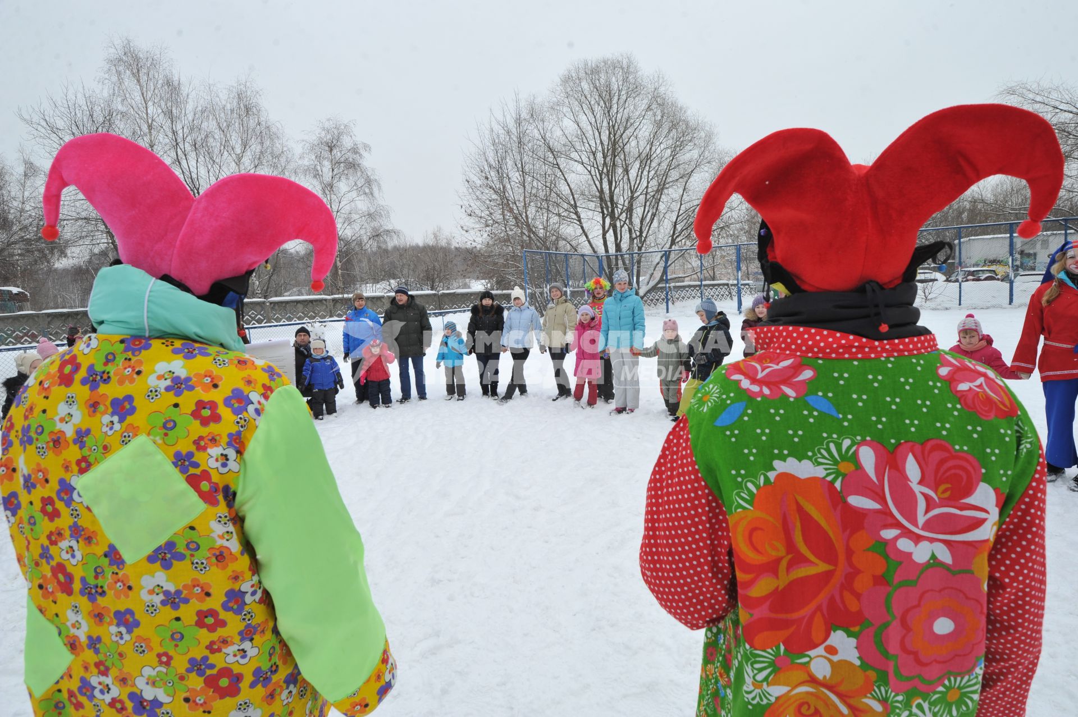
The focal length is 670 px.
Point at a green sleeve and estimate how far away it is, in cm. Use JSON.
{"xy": [307, 550], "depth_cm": 108.3}
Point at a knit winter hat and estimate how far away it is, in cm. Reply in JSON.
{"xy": [877, 192], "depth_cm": 102.2}
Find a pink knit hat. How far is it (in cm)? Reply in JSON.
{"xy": [183, 217], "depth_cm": 116.5}
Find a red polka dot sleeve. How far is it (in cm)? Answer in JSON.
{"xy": [686, 539], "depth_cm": 109.0}
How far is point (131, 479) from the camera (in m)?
1.027
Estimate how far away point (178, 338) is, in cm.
111.3
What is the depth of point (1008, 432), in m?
0.986
